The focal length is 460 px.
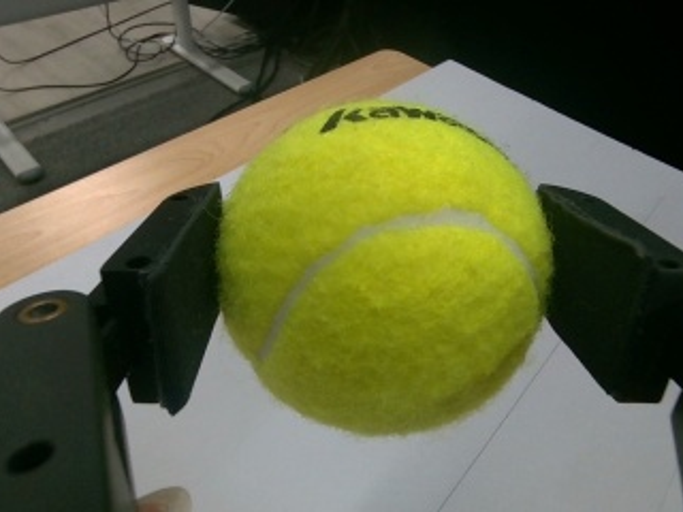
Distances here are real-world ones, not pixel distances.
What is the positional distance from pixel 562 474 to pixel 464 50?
4.229 feet

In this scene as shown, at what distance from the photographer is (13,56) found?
1821 millimetres

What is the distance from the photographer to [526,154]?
0.482m

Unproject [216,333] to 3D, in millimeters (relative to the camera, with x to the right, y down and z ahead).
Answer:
(-83, 52, 309)

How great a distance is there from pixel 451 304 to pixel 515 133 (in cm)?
48.3

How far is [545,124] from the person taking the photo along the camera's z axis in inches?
20.63

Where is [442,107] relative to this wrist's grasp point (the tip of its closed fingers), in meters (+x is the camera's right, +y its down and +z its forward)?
(0.110, -0.165, 0.420)

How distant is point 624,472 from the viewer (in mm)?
272

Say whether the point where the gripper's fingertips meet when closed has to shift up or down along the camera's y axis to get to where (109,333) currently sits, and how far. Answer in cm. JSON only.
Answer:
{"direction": "down", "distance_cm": 1.7}

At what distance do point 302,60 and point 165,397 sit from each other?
81.55 inches

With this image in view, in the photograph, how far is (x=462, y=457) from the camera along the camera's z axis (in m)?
0.270

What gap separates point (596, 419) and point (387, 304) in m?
0.283

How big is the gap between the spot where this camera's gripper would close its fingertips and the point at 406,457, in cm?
20.2

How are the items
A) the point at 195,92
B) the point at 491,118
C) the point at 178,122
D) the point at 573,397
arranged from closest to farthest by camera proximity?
1. the point at 573,397
2. the point at 491,118
3. the point at 178,122
4. the point at 195,92

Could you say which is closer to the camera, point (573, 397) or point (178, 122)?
point (573, 397)

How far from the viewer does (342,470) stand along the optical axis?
258mm

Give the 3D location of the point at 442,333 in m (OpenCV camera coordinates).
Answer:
(0.017, 0.013, 0.080)

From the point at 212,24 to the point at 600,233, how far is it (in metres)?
2.416

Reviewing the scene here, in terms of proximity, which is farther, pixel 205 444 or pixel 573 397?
pixel 573 397

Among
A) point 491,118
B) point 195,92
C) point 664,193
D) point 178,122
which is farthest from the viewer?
point 195,92

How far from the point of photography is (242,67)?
1917mm

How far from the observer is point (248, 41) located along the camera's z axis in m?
2.066

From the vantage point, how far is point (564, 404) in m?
0.299

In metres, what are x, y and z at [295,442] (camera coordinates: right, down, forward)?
(-0.026, 0.107, 0.266)

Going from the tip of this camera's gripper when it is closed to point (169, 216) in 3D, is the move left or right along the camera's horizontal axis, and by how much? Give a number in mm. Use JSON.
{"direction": "left", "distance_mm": 41}

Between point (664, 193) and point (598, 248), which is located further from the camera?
point (664, 193)

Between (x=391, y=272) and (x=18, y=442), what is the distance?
5.4 centimetres
